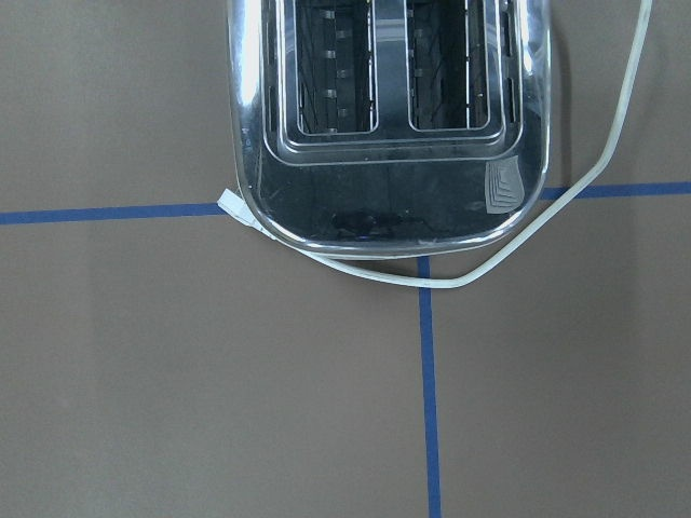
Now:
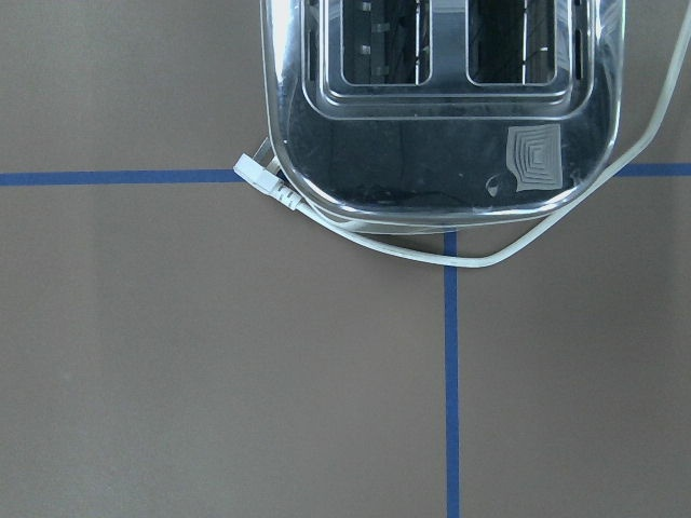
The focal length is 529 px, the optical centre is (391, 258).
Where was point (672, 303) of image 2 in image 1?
[636, 316]
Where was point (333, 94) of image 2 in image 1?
[291, 143]
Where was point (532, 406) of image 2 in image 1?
[507, 418]
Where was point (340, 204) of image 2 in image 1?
[304, 241]
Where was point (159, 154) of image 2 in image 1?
[148, 191]
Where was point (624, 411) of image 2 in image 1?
[595, 420]
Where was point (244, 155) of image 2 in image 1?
[227, 190]
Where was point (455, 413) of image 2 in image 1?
[433, 427]
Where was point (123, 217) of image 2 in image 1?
[116, 251]
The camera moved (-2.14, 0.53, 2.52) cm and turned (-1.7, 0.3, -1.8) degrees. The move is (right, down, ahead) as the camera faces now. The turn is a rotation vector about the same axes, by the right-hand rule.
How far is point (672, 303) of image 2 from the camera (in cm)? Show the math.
Match in image 1: (636, 316)
Lens distortion: small
Without the rotation = (636, 316) rotated by (1.7, -0.3, 1.8) degrees = (630, 308)
Parallax in x = 630 - 672 = -42 px
Pixels from centre = 630 - 391 = 239 px
Depth = (focal length * move right - pixels from centre * move ahead) / parallax = (529 * (-2.14) - 239 * 2.52) / (-42) = (-1132.06 - 602.28) / (-42) = -1734.34 / (-42) = 41.3 cm
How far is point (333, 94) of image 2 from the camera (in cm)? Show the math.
Match in image 1: (291, 143)
Lens distortion: small
Without the rotation = (291, 143) rotated by (1.7, -0.3, 1.8) degrees = (291, 123)
Parallax in x = 291 - 333 = -42 px
Pixels from centre = 291 - 391 = -100 px
Depth = (focal length * move right - pixels from centre * move ahead) / parallax = (529 * (-2.14) - (-100) * 2.52) / (-42) = (-1132.06 - (-252)) / (-42) = -880.06 / (-42) = 21.0 cm
